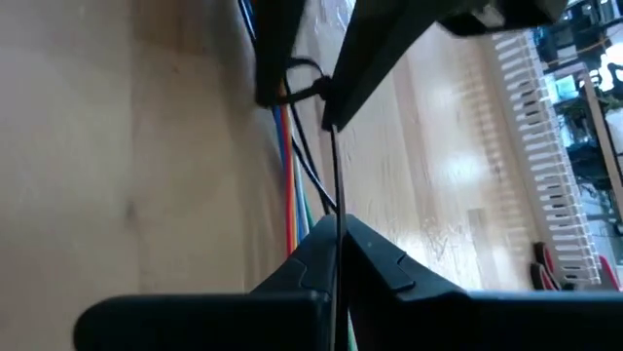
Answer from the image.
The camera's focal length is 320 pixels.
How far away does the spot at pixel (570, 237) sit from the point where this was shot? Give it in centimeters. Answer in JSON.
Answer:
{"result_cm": 41.3}
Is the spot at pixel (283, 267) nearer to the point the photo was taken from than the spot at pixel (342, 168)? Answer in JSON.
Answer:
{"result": true}
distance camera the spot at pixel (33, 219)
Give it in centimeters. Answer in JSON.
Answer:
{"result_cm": 8.5}
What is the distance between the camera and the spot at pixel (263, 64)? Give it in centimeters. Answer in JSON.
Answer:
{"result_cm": 11.2}
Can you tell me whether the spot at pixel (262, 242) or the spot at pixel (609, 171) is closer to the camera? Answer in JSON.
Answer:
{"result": "spot at pixel (262, 242)"}
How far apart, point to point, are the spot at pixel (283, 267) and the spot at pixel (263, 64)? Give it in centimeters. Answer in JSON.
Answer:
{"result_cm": 7.5}
